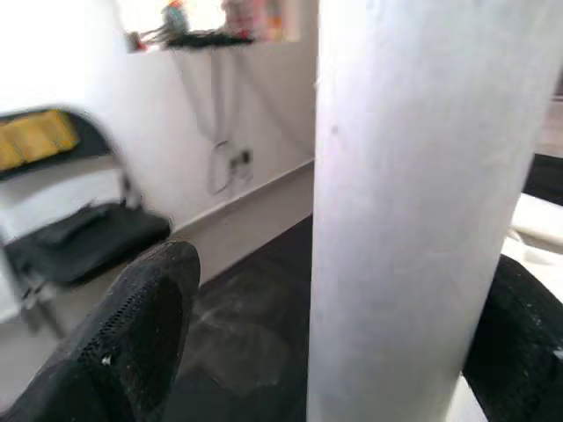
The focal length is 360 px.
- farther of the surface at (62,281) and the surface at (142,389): the surface at (62,281)
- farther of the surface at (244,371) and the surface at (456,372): the surface at (244,371)
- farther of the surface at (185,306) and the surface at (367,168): the surface at (185,306)
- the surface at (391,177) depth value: 53 millimetres
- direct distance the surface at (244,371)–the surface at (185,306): 237 millimetres
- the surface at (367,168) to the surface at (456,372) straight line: 49 millimetres
